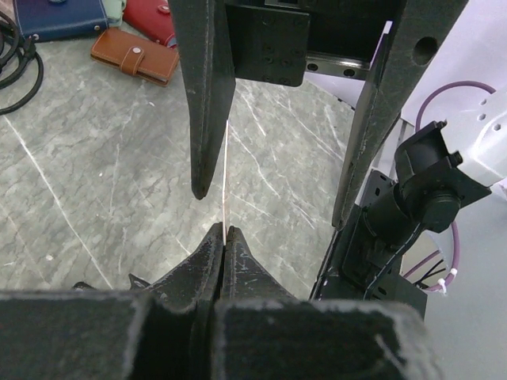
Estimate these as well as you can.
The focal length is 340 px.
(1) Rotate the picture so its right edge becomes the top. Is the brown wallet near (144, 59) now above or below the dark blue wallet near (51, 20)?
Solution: above
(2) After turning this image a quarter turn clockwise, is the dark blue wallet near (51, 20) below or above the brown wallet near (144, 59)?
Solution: above
